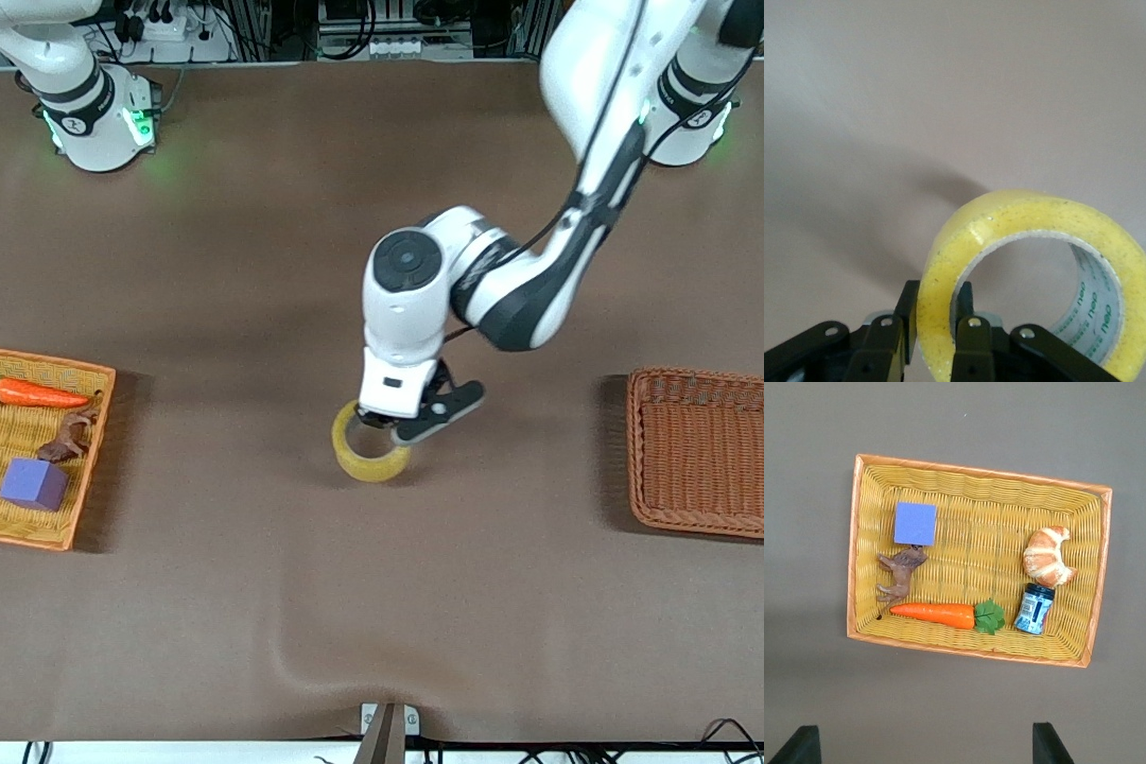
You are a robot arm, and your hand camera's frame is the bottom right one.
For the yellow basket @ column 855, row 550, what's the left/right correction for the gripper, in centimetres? Approximately 13.1 centimetres to the left.
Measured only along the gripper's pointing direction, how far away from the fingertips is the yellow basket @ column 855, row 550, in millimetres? 392 millimetres.
